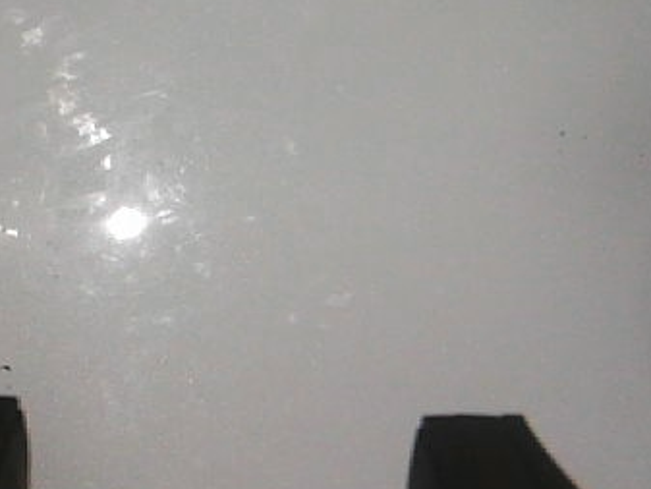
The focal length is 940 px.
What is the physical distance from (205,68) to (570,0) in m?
0.167

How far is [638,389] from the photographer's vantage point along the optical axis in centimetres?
34.5

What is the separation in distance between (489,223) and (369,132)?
5.9cm

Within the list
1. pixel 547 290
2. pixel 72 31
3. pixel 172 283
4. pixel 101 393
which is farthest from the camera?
pixel 72 31

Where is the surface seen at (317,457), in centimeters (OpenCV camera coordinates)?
(-0.3, 7.0, 31.4)

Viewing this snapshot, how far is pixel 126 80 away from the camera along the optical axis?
37.8 centimetres

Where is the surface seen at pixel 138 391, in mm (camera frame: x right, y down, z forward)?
(-63, 50, 315)

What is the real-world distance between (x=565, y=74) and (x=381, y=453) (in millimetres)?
188

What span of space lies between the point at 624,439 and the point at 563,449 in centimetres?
2.2

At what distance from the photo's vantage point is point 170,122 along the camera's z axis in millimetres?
371

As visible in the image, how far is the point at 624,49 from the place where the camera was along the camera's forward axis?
16.70 inches

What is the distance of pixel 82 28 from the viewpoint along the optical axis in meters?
0.388

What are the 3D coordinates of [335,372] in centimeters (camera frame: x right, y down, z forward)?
(0.3, 4.4, 33.0)

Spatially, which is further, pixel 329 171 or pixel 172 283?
pixel 329 171

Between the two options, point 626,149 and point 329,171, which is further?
point 626,149

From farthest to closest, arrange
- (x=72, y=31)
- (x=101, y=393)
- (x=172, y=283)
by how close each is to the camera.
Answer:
(x=72, y=31) > (x=172, y=283) > (x=101, y=393)

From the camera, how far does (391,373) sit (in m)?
0.333

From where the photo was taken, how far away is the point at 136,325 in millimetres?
326

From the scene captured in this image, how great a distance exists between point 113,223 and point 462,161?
14.0 cm

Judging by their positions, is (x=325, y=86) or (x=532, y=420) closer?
(x=532, y=420)

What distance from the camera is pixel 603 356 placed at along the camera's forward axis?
1.146ft

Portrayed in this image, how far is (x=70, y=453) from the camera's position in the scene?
0.302m

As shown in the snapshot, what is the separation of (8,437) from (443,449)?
0.153ft
